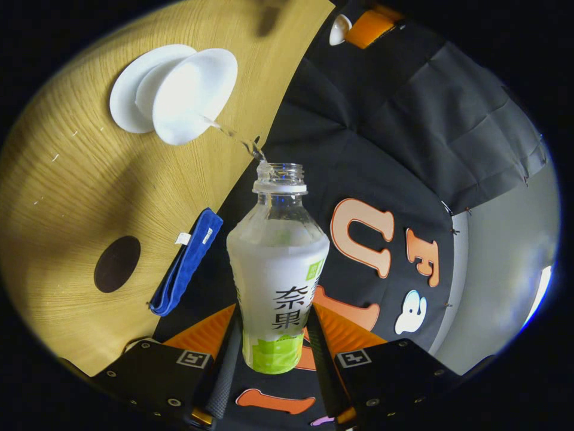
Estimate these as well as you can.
1. Can you tell if the surface at (250, 296) is closer to the camera than the surface at (173, 328)? Format: JSON
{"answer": true}
2. Along the viewing direction, how far away is the bottle @ (278, 269), in millimeters? No need to be exact. Format: JSON
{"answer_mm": 80}
3. What's the camera's distance to the surface at (265, 171), in millimeters? No need to be exact. Format: JSON
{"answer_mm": 94}
4. If I'm looking through this camera, how far away is the surface at (409, 132), in millimeters? No need to be exact. Format: JSON
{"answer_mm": 705}
5. Of the two, the surface at (421, 263) and the surface at (266, 322), which one is farther back? Format: JSON
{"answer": "surface at (421, 263)"}
